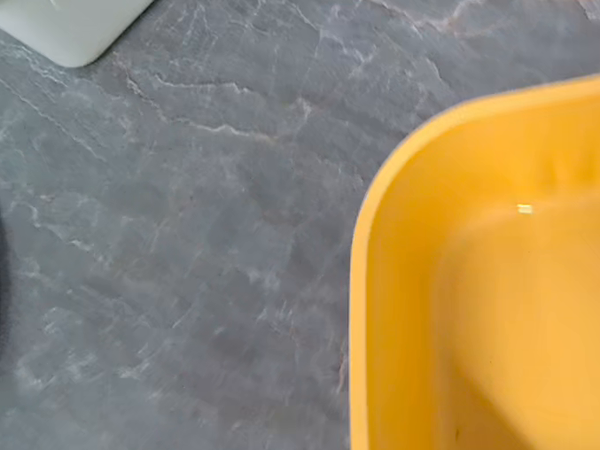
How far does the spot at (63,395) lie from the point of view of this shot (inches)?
12.2 in
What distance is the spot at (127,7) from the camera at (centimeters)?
35.9 cm
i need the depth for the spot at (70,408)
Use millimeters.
307 mm
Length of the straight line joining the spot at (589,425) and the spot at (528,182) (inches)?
3.6 in
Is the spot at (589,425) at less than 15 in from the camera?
Yes
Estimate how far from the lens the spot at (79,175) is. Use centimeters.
35.0 cm
